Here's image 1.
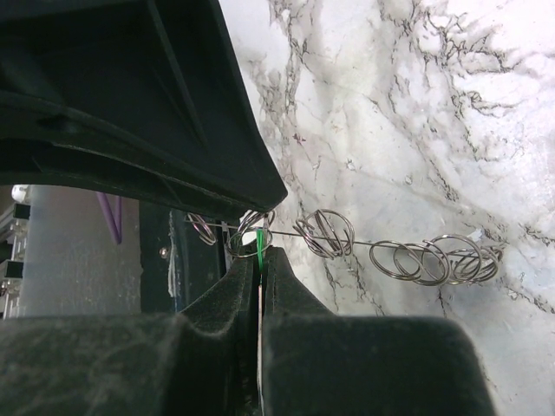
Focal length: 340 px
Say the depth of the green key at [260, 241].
approximately 5.2 inches
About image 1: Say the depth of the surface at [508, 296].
approximately 7.0 inches
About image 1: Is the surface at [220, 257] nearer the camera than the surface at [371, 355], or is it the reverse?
the surface at [371, 355]
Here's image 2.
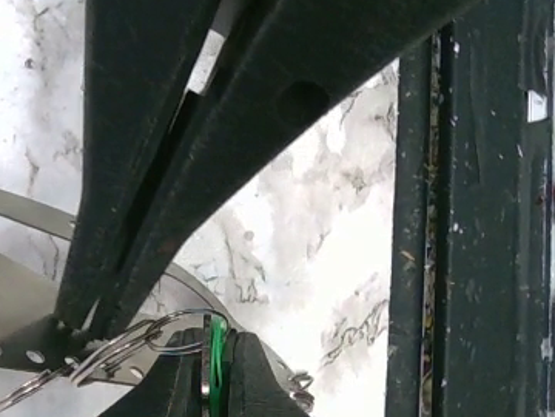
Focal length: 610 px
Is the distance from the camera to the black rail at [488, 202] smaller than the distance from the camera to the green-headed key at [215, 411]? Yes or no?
no
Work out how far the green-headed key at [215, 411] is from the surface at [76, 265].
approximately 1.6 inches
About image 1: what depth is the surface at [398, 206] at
approximately 8.8 inches
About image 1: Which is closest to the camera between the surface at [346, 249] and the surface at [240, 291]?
the surface at [240, 291]
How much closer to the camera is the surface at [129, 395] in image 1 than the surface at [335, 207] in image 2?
9.6 inches
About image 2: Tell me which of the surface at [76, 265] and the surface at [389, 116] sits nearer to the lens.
the surface at [76, 265]
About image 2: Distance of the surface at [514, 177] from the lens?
approximately 12.4 inches
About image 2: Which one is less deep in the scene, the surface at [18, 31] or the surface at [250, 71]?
the surface at [250, 71]
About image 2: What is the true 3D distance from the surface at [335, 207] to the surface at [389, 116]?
approximately 2.0 inches
